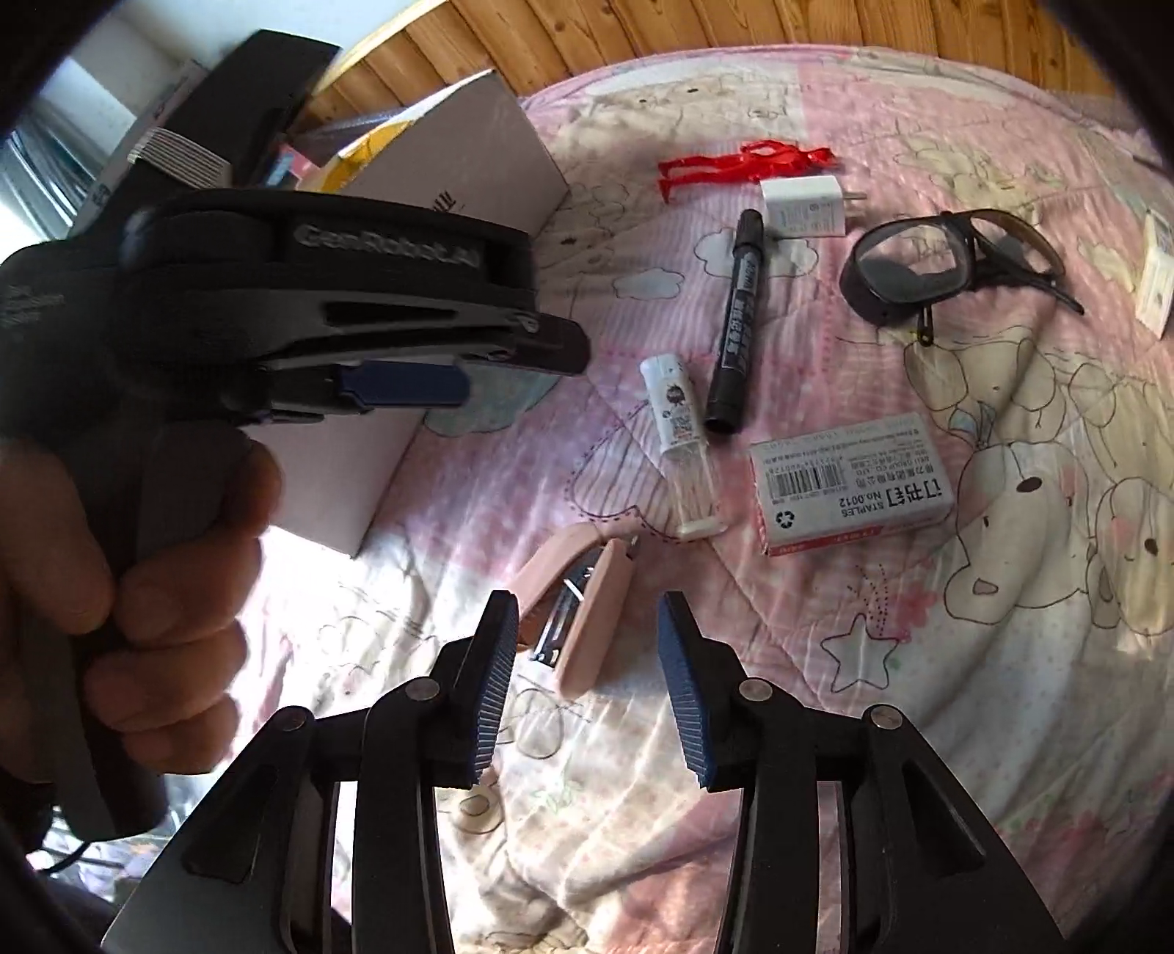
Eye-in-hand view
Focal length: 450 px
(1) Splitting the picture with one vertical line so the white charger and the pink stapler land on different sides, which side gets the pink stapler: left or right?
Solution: Left
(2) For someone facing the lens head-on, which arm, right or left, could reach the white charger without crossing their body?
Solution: Left
